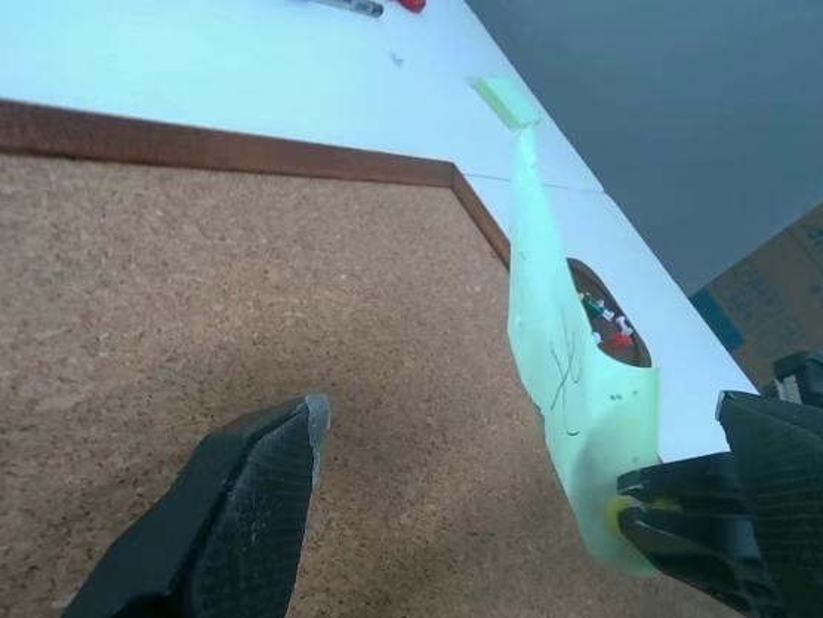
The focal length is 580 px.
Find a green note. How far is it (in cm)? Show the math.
Pixel: (501, 92)
Edges: (488, 78), (528, 123)
Span in the image = √((528 − 488)² + (123 − 78)²) = 60 px
True span ≈ 5.2 cm
Distance = focal length × true span / span in the image = 580 × 5.2 / 60 = 50.3 cm
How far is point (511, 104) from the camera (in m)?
0.51
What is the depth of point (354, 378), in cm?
18.2
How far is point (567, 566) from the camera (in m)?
0.20
